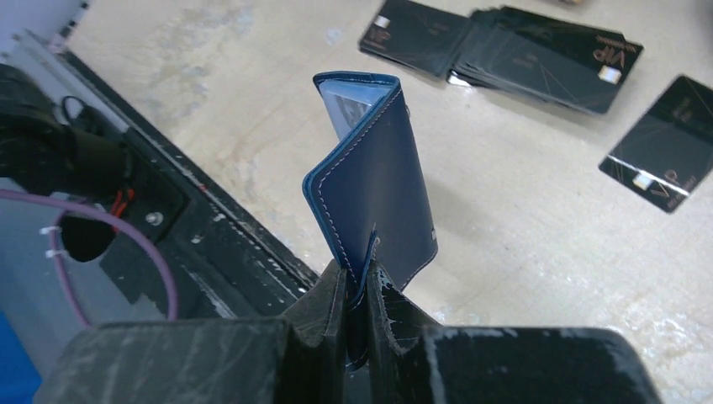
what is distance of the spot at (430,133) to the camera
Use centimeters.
29.9 centimetres
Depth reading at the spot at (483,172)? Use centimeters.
28.1 centimetres
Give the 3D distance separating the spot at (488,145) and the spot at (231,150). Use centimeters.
23.8 centimetres
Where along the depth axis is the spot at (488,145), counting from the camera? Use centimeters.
28.3 centimetres
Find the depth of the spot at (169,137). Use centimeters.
38.6 centimetres
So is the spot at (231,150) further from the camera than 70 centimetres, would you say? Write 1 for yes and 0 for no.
0
